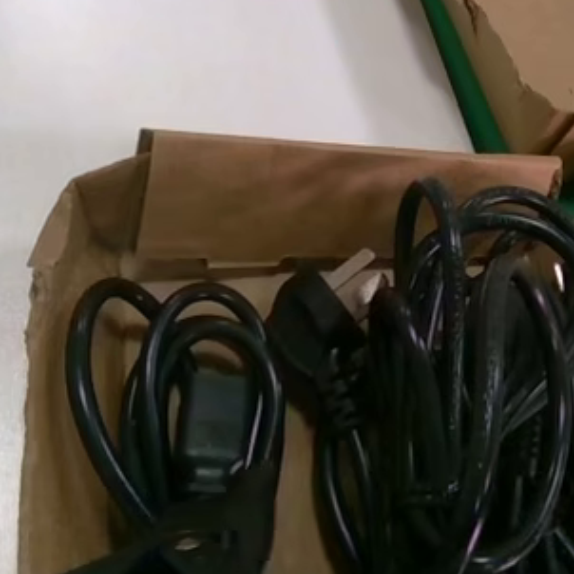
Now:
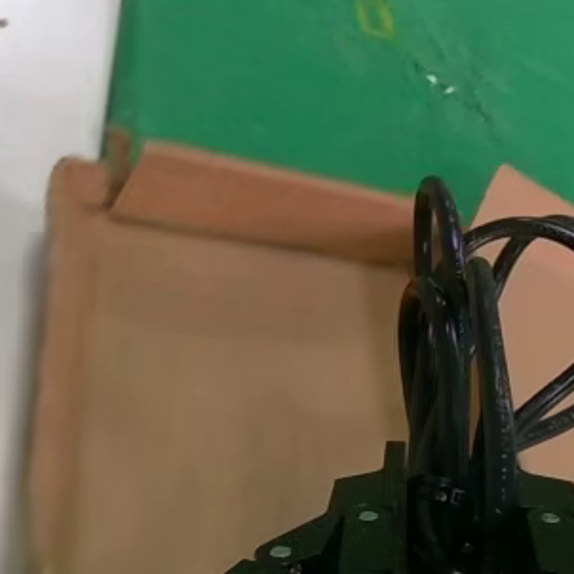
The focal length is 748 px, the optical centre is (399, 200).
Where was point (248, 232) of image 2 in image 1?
out of view
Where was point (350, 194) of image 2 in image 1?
out of view
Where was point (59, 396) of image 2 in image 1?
out of view
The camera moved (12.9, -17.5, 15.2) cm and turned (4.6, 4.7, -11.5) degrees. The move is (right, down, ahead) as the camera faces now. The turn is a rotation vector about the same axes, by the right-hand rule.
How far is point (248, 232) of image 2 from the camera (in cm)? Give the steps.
In image 1: out of view, so can't triangulate
Estimated depth ≈ 37.3 cm
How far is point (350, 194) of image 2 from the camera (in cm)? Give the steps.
In image 1: out of view, so can't triangulate
Estimated depth ≈ 36.6 cm
